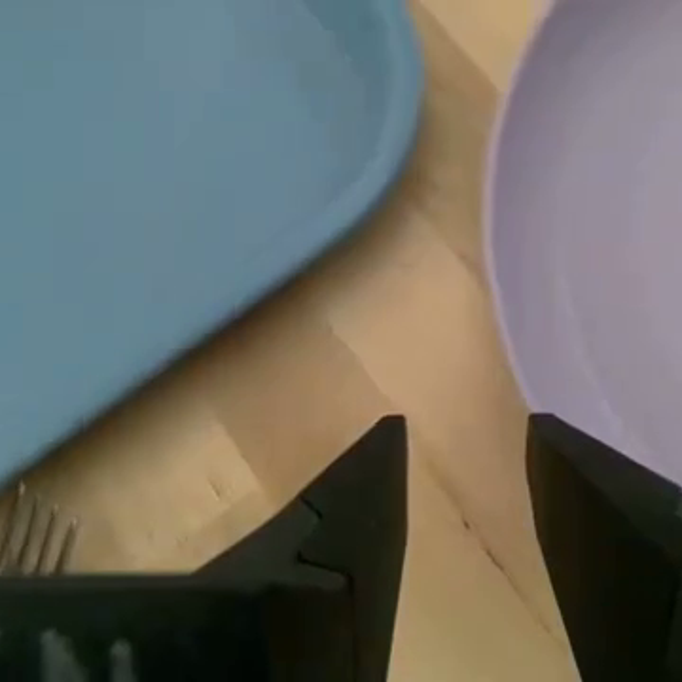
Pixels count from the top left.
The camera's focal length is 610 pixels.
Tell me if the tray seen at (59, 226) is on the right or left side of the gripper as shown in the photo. Left
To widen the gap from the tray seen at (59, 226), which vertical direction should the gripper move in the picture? Down
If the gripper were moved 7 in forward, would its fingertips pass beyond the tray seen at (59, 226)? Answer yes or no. Yes
